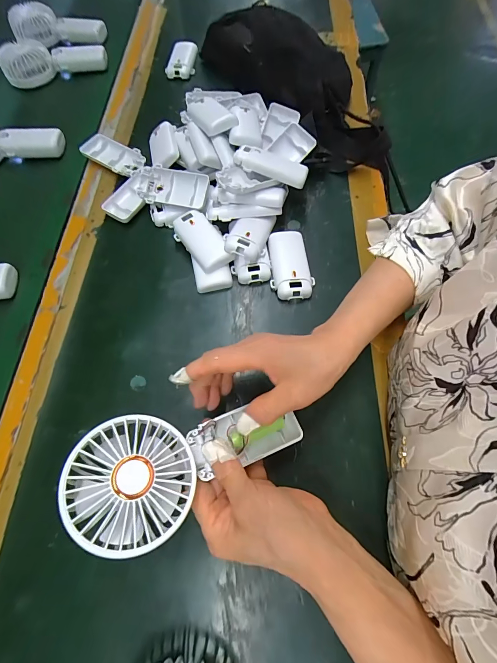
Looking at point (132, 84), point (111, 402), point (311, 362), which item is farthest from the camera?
point (132, 84)

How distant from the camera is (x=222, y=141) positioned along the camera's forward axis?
41.5cm

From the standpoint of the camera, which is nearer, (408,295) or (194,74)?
(408,295)

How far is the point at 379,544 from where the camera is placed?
27.7 cm

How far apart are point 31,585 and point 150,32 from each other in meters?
0.919

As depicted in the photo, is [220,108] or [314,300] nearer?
[314,300]

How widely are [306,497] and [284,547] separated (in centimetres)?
4.5

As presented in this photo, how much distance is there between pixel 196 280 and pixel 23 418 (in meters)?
0.235

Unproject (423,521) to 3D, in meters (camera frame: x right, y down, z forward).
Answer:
(0.110, 0.119, 0.205)

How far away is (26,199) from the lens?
0.508 m

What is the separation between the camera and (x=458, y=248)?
0.930 feet

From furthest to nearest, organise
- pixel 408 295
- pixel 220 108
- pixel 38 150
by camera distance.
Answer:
1. pixel 38 150
2. pixel 220 108
3. pixel 408 295

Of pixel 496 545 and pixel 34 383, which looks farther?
pixel 34 383

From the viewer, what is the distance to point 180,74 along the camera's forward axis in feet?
1.850

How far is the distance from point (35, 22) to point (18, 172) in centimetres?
37.6

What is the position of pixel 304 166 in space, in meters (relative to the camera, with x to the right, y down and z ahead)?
(0.071, -0.212, 0.411)

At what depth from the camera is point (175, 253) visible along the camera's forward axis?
407mm

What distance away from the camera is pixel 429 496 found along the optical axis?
209 millimetres

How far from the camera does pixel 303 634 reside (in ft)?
0.855

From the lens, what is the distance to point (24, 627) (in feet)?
0.857

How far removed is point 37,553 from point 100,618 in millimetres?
77

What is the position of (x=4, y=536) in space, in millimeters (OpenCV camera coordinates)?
(-220, 184, 284)

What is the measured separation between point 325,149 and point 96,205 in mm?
336
